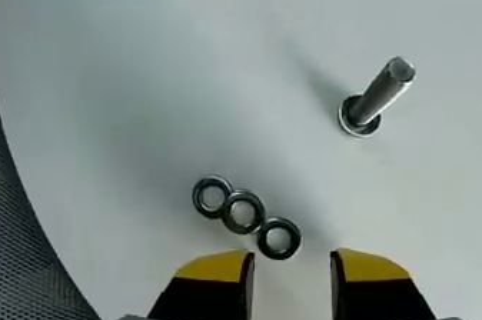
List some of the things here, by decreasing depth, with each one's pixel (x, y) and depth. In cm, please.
metal ring: [368, 130], 13.4 cm
metal ring: [236, 196], 13.2 cm
silver metal bolt: [359, 116], 12.5 cm

